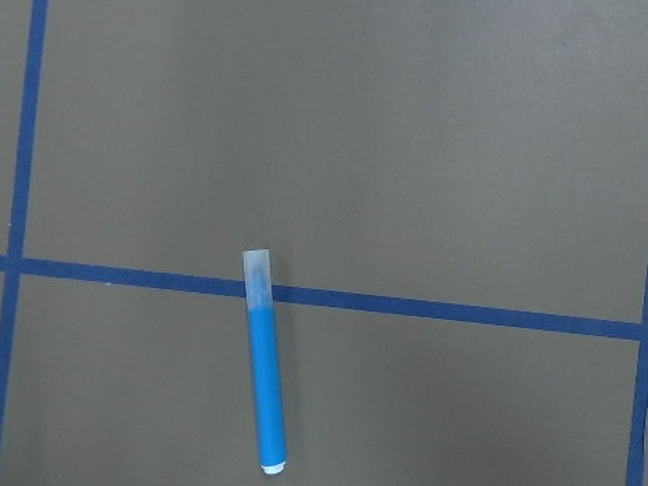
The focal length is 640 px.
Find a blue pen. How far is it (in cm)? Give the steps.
Position in the image: (258, 285)
Edge pixels: (255, 251), (274, 472)
Size in the image = √((274 − 255)² + (472 − 251)²) = 222 px
Real size ≈ 13.1 cm
Distance from the camera = focal length × real size / size in the image = 640 × 13.1 / 222 = 37.8 cm
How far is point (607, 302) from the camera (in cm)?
38.2
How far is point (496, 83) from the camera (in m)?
0.39
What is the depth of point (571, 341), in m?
0.38
